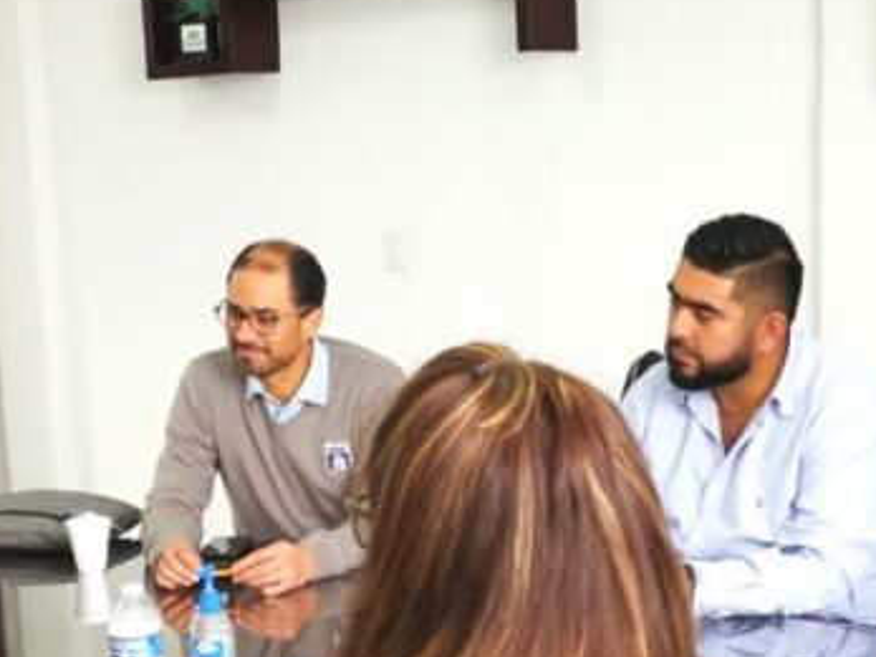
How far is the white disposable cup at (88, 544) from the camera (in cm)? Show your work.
Edge pixels: (89, 510), (89, 576)
True size ~ 10.7 cm
Apparent size = 576 - 510 = 66 px
Focal length ~ 1760 px
Distance = focal length * true size / apparent size = 1760 * 10.7 / 66 = 285.3 cm
